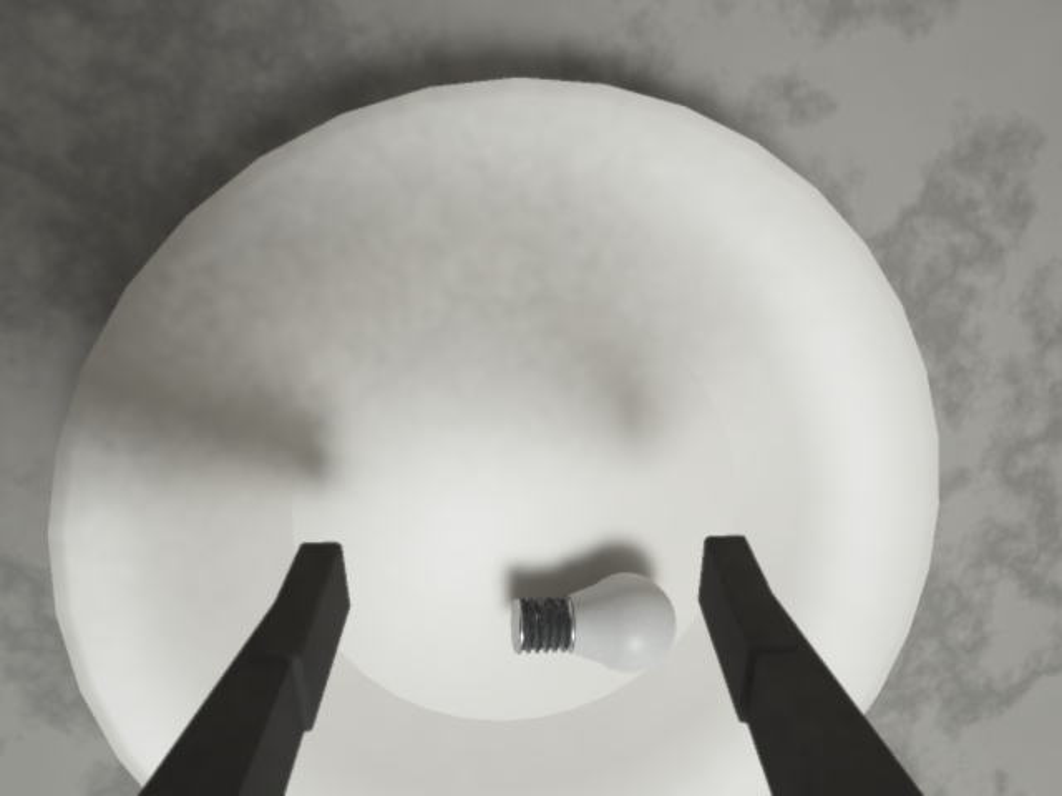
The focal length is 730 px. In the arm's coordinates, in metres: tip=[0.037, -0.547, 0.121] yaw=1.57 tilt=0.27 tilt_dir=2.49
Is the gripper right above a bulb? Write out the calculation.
Bulb: pixel (601, 624)
Where the gripper would land: (496, 502)
Error right in the picture ≈ 0.019 m
Error up in the picture ≈ -0.023 m
Picture right, in the arm's axes = (cos(yaw), sin(yaw)) = (cos(1.57), sin(1.57)) = (0.001, 1.000)
Picture up, in the arm's axes = (-sin(yaw), cos(yaw)) = (-1.000, 0.001)
Move = error right * picture right + error up * picture up = 0.019 * (0.001, 1.000) + (-0.023) * (-1.000, 0.001) = (0.023, 0.019) m
Target = tip + move = (0.037, -0.547) + (0.023, 0.019) = (0.060, -0.528) m
Distance to move = sqrt(0.023^2 + 0.019^2) = 0.030 m
Lined up (within 0.02 m)? 0.030 >= 0.02, so no
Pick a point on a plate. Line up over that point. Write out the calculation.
Plate: pixel (493, 440)
Where the gripper would land: (496, 502)
Error right in the picture ≈ -0.001 m
Error up in the picture ≈ 0.014 m
Picture right, in the arm's axes = (cos(yaw), sin(yaw)) = (cos(1.57), sin(1.57)) = (0.001, 1.000)
Picture up, in the arm's axes = (-sin(yaw), cos(yaw)) = (-1.000, 0.001)
Move = error right * picture right + error up * picture up = -0.001 * (0.001, 1.000) + 0.014 * (-1.000, 0.001) = (-0.014, -0.001) m
Target = tip + move = (0.037, -0.547) + (-0.014, -0.001) = (0.023, -0.548) m
Distance to move = sqrt((-0.014)^2 + (-0.001)^2) = 0.014 m
Lined up to begin with (within 0.02 m)? 0.014 < 0.02, so yes
